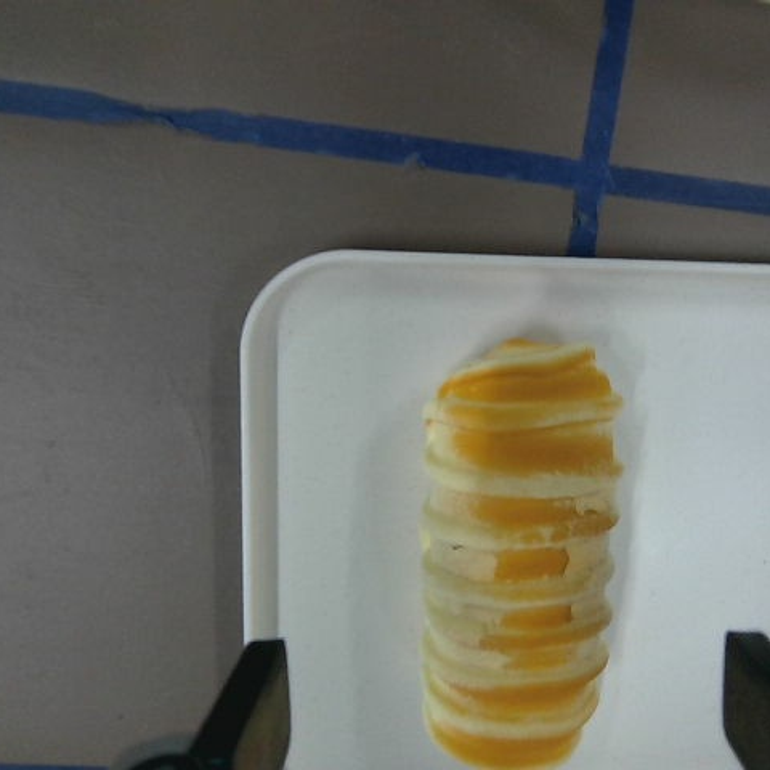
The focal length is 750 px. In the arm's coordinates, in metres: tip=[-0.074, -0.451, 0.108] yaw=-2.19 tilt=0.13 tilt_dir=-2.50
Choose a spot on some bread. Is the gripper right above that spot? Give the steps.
Bread: pixel (522, 547)
Where the gripper would land: (457, 539)
Offset right in the picture ≈ 0.019 m
Offset up in the picture ≈ -0.001 m
Picture right, in the arm's axes = (cos(yaw), sin(yaw)) = (cos(-2.19), sin(-2.19)) = (-0.580, -0.814)
Picture up, in the arm's axes = (-sin(yaw), cos(yaw)) = (0.814, -0.580)
Move = offset right × picture right + offset up × picture up = 0.019 × (-0.580, -0.814) + (-0.001) × (0.814, -0.580) = (-0.012, -0.015) m
Goal = tip + move = (-0.074, -0.451) + (-0.012, -0.015) = (-0.086, -0.466) m
Length of the move = √((-0.012)² + (-0.015)²) = 0.019 m
Lined up (within 0.02 m)? 0.019 < 0.02, so yes
